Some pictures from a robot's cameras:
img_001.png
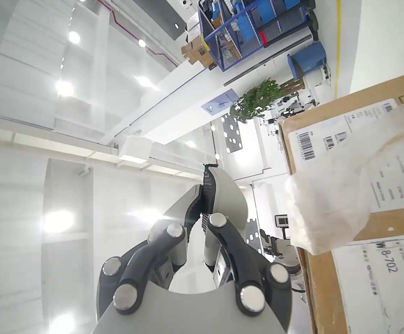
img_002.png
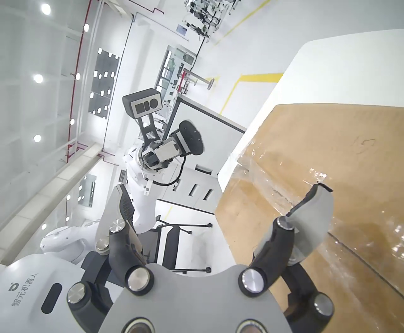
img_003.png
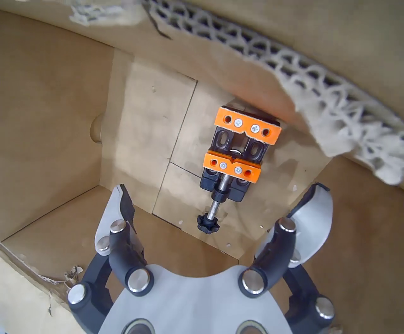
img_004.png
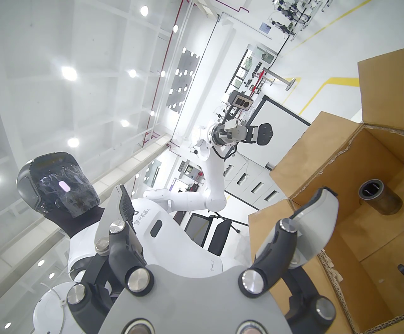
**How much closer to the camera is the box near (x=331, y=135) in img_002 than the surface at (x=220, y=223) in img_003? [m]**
0.09 m

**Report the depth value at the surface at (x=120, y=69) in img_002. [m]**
4.44 m

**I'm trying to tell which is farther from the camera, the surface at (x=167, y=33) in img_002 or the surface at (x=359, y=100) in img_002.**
the surface at (x=167, y=33) in img_002

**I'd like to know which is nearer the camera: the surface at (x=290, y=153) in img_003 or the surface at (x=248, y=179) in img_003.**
the surface at (x=248, y=179) in img_003

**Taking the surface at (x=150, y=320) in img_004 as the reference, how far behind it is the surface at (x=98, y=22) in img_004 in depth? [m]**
2.76 m

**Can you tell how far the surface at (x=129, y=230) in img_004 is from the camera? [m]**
0.08 m

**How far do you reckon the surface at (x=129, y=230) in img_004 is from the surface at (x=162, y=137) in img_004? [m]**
6.41 m

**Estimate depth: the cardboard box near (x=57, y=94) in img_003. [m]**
0.15 m

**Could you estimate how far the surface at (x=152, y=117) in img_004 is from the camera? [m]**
5.63 m

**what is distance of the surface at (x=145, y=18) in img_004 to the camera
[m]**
3.55 m

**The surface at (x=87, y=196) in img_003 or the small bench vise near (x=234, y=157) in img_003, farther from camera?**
the surface at (x=87, y=196) in img_003

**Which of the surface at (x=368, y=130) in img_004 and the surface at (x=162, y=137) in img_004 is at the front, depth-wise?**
the surface at (x=368, y=130) in img_004

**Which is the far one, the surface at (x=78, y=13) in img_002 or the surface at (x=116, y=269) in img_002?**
the surface at (x=78, y=13) in img_002

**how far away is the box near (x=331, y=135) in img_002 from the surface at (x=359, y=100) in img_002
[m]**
0.25 m

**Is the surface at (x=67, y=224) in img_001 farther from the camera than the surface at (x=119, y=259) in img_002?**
yep

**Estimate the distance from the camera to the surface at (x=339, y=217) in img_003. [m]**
0.13 m

